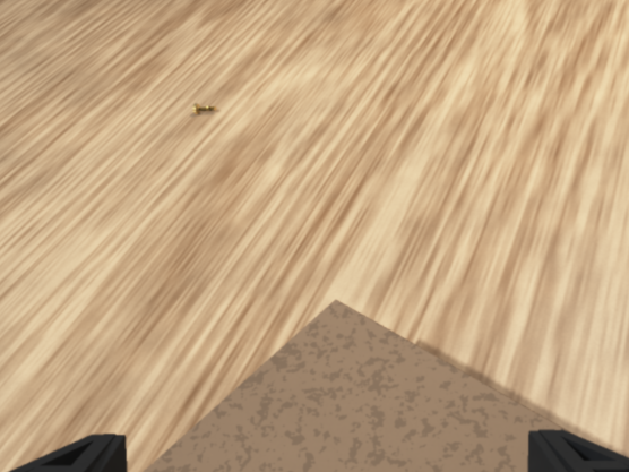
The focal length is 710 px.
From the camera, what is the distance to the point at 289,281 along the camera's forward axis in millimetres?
351

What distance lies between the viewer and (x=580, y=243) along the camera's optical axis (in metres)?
0.330

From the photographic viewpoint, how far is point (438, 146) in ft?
1.352

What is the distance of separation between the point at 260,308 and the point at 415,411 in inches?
5.42

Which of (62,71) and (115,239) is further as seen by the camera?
(62,71)

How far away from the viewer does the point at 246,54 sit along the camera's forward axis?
1.838 feet

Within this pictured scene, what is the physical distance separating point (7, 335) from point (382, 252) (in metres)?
0.195

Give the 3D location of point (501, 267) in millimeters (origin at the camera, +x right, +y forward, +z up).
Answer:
(87, 328, -15)

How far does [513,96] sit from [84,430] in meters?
0.307

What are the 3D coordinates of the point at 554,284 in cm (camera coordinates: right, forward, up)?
(10.6, 31.4, -2.2)

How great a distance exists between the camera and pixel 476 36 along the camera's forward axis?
1.657 feet

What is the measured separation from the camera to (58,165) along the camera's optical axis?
486mm

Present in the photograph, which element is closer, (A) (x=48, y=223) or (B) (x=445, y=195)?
(B) (x=445, y=195)

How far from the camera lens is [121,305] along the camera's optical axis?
1.193 feet

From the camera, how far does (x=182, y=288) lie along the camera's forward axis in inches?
14.32

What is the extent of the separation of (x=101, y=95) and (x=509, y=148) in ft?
1.069
